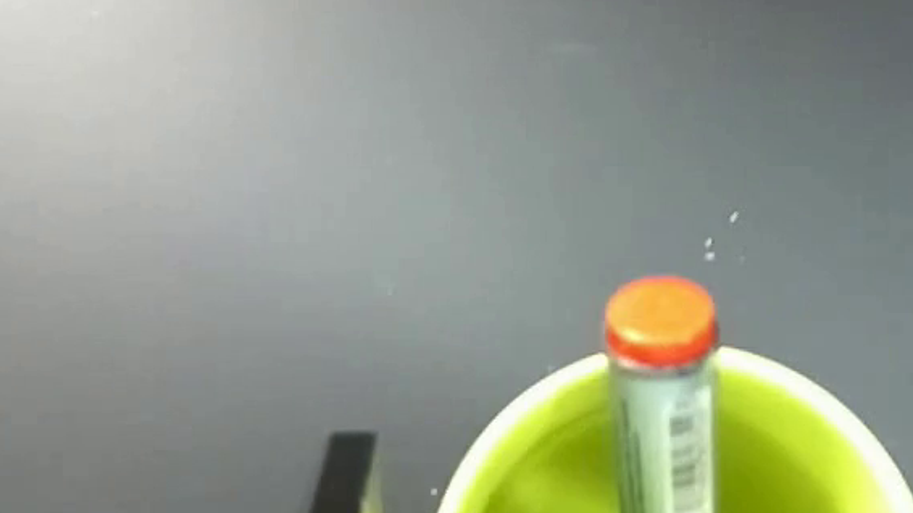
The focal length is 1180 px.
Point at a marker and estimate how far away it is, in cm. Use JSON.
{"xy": [670, 512], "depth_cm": 20.4}
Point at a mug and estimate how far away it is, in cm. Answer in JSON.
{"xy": [862, 512], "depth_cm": 21.0}
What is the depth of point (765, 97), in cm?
32.5
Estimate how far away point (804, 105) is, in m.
0.32
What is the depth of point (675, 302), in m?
0.19
